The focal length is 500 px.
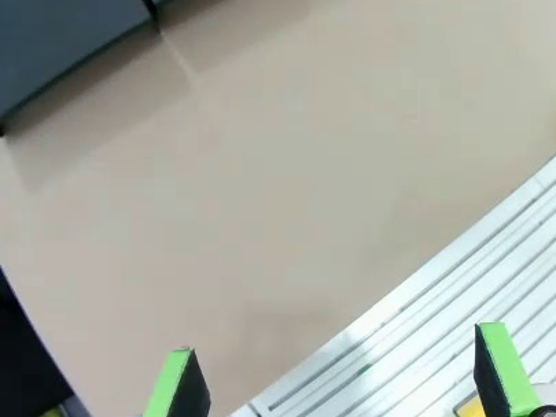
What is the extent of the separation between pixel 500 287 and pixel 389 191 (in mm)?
244

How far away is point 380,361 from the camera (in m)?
0.597

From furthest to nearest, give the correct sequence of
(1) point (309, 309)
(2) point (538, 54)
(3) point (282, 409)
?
(3) point (282, 409) > (2) point (538, 54) > (1) point (309, 309)

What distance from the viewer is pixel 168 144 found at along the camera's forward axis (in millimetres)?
510

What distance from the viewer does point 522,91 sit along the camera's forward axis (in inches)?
19.84

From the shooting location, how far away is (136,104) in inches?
20.44

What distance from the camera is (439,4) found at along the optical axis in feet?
1.726

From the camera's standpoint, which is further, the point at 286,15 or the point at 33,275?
the point at 286,15

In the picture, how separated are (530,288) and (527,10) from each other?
0.364 metres

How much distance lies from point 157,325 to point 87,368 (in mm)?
91

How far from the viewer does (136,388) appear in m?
0.467

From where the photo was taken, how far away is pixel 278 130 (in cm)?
50.7

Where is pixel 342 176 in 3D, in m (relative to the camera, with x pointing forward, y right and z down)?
(0.496, 0.064, -0.032)

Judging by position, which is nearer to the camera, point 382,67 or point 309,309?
point 309,309

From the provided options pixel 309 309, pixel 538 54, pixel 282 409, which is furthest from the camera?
pixel 282 409

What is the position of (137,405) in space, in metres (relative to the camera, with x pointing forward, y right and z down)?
(0.465, -0.145, 0.197)

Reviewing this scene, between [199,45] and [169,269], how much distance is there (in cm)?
24.3

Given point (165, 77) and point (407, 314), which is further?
point (407, 314)

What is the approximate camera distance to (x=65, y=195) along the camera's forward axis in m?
0.505

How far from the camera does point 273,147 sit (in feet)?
1.655

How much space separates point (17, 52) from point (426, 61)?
0.441 m

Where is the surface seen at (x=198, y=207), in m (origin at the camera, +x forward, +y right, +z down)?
(0.497, -0.080, -0.001)

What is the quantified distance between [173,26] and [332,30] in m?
0.180
